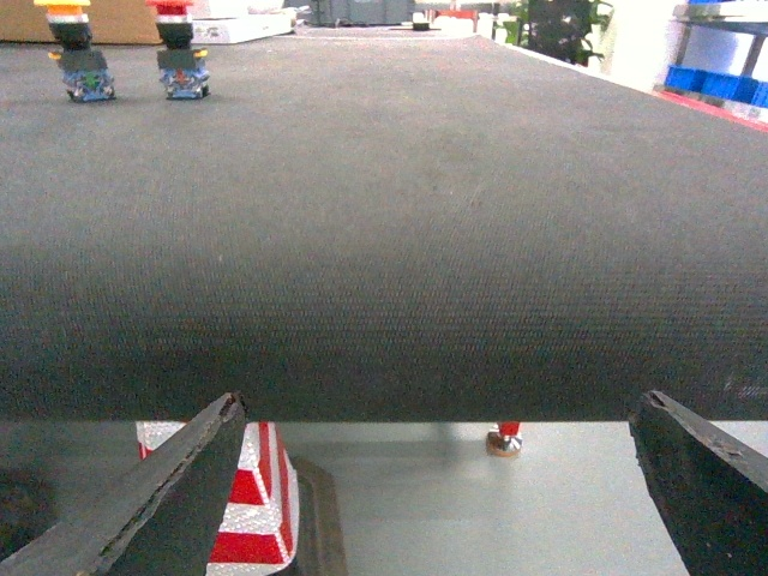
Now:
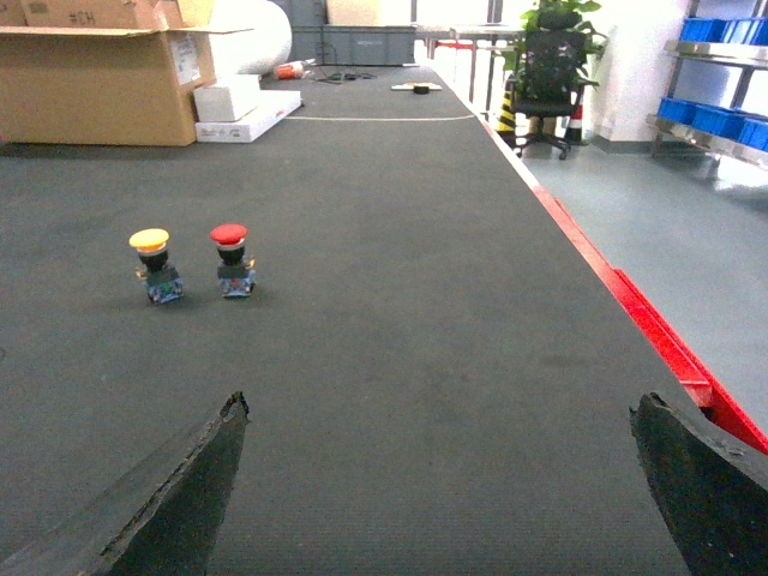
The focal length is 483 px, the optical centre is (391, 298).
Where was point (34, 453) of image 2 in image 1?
out of view
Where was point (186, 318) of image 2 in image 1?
[111, 107]
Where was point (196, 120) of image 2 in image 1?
hidden
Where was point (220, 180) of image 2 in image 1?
hidden
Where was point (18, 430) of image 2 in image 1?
out of view
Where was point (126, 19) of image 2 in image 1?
out of view
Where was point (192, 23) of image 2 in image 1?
out of view
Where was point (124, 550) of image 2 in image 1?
on the gripper
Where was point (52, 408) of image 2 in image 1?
out of view
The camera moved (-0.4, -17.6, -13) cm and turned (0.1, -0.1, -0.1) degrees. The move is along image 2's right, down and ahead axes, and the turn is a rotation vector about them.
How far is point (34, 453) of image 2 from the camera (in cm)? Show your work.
Same point in image 1: out of view, so can't triangulate
Estimated depth ~ 36.4 cm
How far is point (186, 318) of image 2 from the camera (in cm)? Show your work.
Same point in image 1: (111, 107)
Lens distortion: small
Corrected for the turn = (111, 107) rotated by (-0.1, 0.1, 0.1) degrees = (113, 108)
Shift in y = 108 - 318 = -210 px
Pixels from centre = 108 - 298 = -190 px
Depth = (focal length * move down - pixels from centre * move ahead) / shift = (483 * (-17.6) - (-190) * (-13)) / (-210) = (-8500.8 - 2470) / (-210) = -10970.8 / (-210) = 52.2 cm
